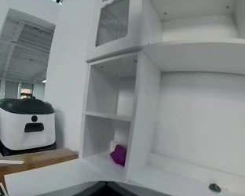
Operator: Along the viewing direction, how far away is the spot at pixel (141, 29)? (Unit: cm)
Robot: 41.4 centimetres from the camera.
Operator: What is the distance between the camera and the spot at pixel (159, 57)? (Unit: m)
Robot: About 0.456 metres.
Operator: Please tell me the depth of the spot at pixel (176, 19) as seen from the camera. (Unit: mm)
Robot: Close to 592 millimetres.
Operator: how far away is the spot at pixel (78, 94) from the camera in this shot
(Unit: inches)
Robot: Close to 38.5 inches.
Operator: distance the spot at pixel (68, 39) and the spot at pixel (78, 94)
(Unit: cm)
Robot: Looks like 76.3 centimetres.
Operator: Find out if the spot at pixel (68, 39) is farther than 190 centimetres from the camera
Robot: nope
